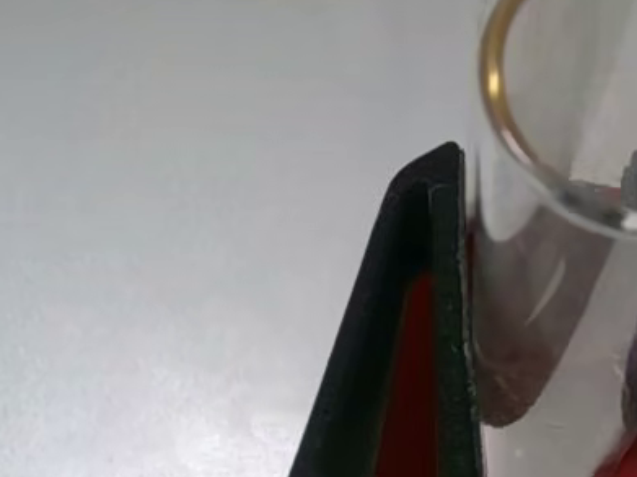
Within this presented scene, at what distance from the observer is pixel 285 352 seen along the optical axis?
11.97 inches

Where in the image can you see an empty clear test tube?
[636, 131]

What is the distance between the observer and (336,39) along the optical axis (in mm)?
338

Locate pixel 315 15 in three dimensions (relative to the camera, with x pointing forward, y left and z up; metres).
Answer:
(0.344, 0.000, 0.073)

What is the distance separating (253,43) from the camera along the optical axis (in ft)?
1.134

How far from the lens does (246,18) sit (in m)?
0.350

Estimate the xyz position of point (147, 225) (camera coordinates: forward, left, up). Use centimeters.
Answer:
(33.1, 5.0, 0.4)

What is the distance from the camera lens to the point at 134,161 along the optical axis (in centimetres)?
34.0

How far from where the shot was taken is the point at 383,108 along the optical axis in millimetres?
325

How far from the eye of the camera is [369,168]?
319mm

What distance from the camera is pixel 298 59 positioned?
0.339m

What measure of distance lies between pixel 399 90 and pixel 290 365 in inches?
3.59
